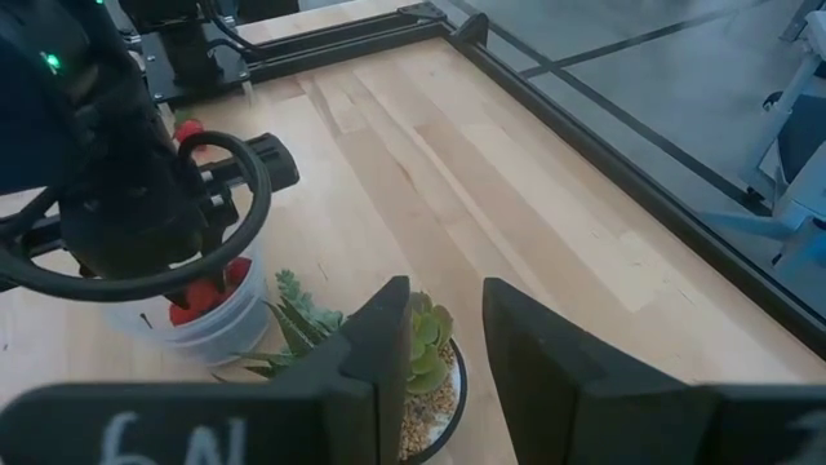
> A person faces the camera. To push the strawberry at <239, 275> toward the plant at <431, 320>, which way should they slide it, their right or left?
Left
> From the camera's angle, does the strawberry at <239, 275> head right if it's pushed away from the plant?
No
